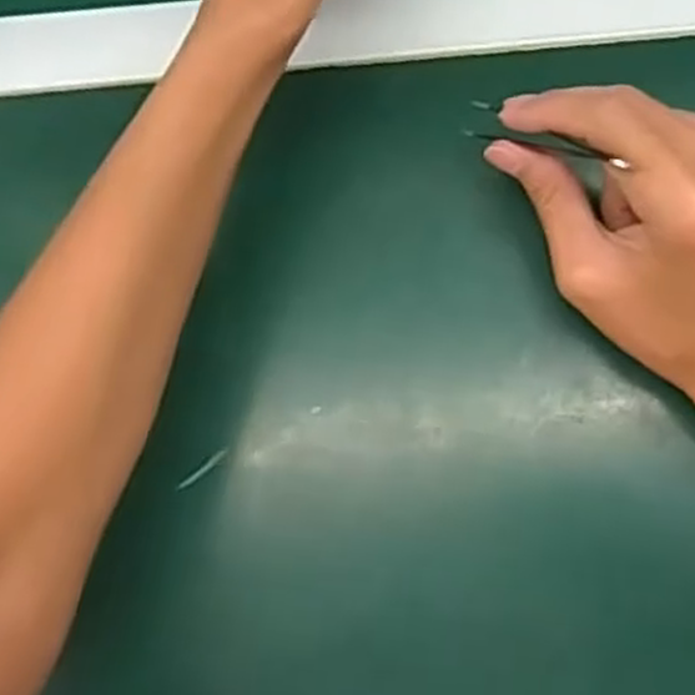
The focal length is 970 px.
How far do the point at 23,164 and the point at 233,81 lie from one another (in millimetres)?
187

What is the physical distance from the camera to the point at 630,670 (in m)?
0.40

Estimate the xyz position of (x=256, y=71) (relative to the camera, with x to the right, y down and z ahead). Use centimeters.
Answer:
(-3.3, -10.3, 35.9)

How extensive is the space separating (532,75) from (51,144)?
0.24 metres

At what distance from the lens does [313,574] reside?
43.1cm

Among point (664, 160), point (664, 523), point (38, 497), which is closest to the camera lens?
point (664, 160)

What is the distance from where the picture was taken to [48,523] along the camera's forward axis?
34.9 centimetres

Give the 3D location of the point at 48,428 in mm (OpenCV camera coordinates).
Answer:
(-92, 22, 342)

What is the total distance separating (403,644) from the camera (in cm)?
42.6

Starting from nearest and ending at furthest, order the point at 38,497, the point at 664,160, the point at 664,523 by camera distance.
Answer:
1. the point at 664,160
2. the point at 38,497
3. the point at 664,523

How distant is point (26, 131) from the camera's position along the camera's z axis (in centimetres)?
49.7

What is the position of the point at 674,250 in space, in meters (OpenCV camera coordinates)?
(0.109, -0.032, 0.312)

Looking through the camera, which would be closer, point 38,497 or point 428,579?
point 38,497

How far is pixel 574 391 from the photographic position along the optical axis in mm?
417

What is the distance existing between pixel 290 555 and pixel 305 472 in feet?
0.11

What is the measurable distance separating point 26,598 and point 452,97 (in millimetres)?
249

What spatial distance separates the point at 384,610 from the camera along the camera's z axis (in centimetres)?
42.8

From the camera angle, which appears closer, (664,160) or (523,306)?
(664,160)

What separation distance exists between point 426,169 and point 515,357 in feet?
0.30

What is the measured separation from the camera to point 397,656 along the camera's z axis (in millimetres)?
426

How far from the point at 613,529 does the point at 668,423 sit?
0.05m

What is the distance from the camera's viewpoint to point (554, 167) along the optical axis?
1.174 feet

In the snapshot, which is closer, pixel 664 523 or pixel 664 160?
pixel 664 160
